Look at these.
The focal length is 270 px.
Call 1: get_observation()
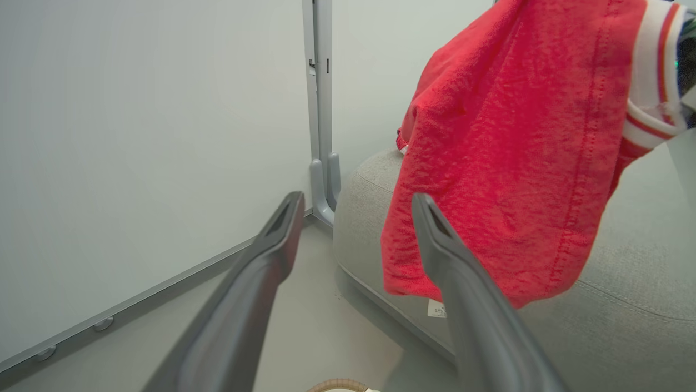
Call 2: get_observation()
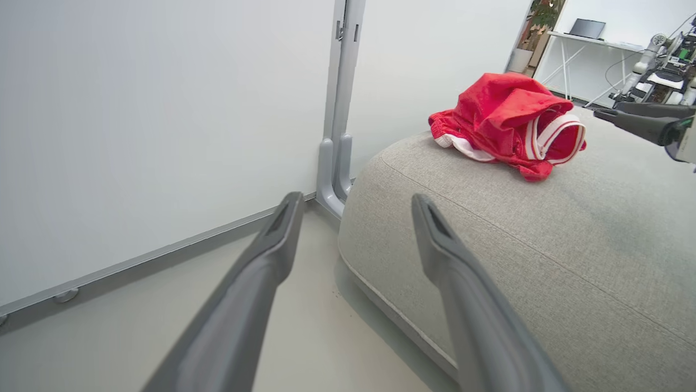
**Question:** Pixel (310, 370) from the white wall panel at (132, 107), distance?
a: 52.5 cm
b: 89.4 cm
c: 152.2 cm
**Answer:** a: 52.5 cm

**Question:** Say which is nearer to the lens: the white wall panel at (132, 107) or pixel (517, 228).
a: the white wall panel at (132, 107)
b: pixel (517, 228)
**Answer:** b: pixel (517, 228)

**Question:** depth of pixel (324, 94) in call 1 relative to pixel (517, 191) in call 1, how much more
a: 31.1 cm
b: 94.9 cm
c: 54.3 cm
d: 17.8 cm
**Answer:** c: 54.3 cm

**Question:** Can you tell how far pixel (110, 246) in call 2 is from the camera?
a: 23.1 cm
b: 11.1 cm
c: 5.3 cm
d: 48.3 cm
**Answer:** d: 48.3 cm

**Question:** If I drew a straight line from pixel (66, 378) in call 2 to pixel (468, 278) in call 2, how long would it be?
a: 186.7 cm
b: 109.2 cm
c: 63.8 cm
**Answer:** c: 63.8 cm

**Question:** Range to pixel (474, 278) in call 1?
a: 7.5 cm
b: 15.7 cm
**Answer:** a: 7.5 cm

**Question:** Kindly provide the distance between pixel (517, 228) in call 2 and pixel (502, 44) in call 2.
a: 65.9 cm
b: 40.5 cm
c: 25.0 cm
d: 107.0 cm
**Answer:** d: 107.0 cm

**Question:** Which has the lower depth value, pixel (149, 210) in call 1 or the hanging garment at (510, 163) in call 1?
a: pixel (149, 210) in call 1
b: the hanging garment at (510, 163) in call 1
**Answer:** b: the hanging garment at (510, 163) in call 1

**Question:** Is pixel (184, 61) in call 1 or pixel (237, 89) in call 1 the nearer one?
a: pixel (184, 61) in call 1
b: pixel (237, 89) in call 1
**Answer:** a: pixel (184, 61) in call 1

